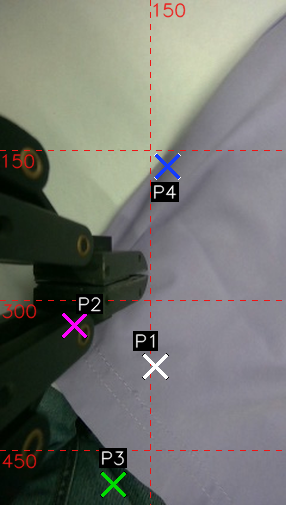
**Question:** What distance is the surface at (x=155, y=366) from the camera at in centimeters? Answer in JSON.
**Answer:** {"answer_cm": 10.5}

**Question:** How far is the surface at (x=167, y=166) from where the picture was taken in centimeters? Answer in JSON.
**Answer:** {"answer_cm": 11.8}

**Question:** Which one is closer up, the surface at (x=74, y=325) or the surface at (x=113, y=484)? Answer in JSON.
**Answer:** {"answer": "surface at (x=74, y=325)"}

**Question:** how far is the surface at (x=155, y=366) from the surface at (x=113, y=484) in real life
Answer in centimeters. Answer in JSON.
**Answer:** {"answer_cm": 16.4}

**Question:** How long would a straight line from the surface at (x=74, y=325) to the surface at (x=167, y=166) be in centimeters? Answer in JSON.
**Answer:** {"answer_cm": 8.3}

